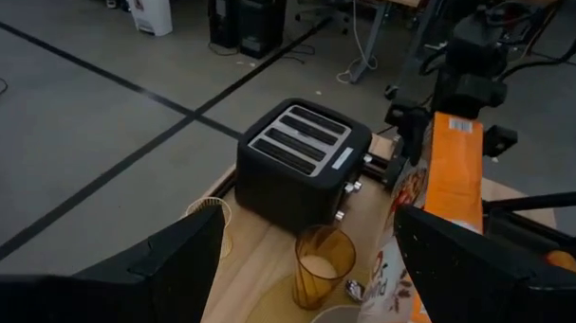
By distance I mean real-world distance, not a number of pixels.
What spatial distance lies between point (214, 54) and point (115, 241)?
194.8cm

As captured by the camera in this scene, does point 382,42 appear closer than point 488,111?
No

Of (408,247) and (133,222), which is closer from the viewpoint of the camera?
(408,247)

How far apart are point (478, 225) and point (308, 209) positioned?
0.298 m

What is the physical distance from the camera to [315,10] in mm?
3639

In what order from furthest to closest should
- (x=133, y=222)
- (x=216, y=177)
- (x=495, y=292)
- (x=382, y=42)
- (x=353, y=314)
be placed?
1. (x=382, y=42)
2. (x=216, y=177)
3. (x=133, y=222)
4. (x=353, y=314)
5. (x=495, y=292)

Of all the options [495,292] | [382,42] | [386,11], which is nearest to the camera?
[495,292]

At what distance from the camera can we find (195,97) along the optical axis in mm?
2314

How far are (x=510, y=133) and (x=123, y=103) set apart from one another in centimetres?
229.1

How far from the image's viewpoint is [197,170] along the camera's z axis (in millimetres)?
1792

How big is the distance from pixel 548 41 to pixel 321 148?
526.0 cm

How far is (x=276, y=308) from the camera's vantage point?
52.6 cm

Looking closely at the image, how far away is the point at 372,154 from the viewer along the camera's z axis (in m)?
0.819

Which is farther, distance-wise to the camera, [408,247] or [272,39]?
[272,39]

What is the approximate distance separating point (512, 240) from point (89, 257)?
156.3 cm

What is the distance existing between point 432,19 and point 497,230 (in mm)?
2077

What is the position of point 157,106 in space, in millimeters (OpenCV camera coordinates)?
(-930, -391, 2175)

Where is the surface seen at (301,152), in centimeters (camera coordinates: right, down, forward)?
(2.5, -1.6, 59.3)

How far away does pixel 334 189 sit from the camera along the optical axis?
0.537 m

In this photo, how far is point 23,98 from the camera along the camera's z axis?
2.073 m

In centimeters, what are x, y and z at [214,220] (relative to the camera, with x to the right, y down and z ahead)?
(-2.2, 1.8, 9.3)

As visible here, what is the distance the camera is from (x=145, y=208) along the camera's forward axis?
1.563 m

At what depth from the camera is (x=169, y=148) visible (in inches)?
74.59
